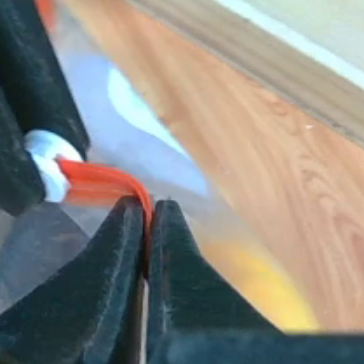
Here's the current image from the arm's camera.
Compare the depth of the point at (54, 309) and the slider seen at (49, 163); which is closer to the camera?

The point at (54, 309).

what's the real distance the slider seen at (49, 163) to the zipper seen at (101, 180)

1.2 cm.

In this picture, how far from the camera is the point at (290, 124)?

49.5 cm.

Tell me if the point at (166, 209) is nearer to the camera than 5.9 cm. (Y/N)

N.

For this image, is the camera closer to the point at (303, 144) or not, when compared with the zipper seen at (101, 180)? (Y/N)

N.

